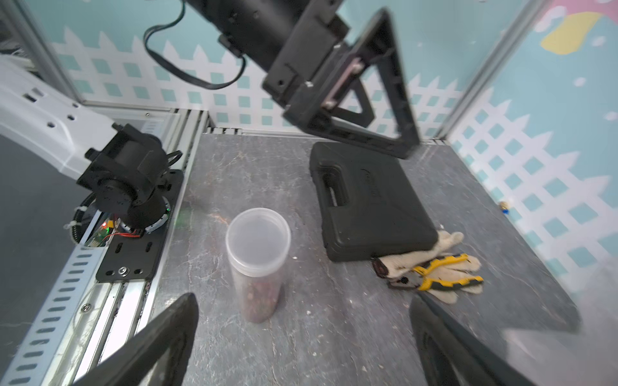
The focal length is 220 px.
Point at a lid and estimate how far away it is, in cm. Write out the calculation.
Pixel: (258, 235)
Endpoints: (225, 242), (290, 242)
Size in pixels = 290 - 225 = 65 px
True size ≈ 5.4 cm
Depth = focal length × true size / size in pixels = 220 × 5.4 / 65 = 18.3 cm
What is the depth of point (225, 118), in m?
0.596
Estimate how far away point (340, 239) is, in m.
0.331
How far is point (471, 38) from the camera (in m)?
0.527
